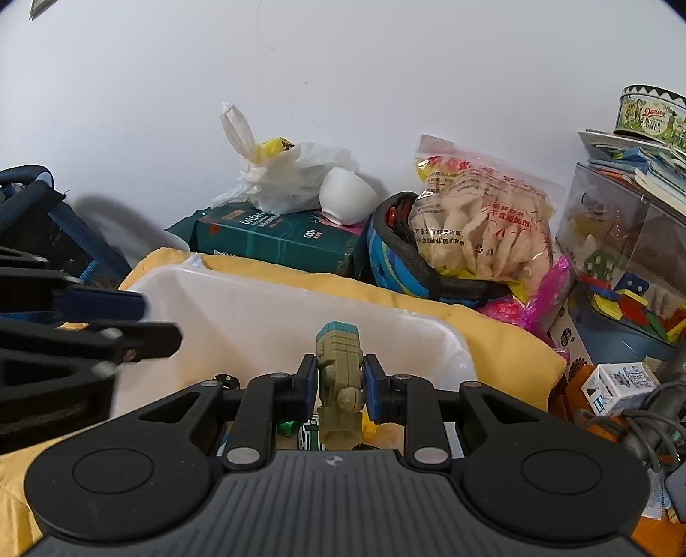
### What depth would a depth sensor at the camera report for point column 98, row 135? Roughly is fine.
62 cm

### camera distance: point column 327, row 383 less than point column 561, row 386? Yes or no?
Yes

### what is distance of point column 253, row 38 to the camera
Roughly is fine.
45 cm

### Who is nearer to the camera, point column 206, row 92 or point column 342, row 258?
Point column 342, row 258

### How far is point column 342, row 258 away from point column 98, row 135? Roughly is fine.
80 cm

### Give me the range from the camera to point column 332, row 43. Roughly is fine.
43 cm

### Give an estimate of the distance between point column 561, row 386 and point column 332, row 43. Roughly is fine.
63 cm

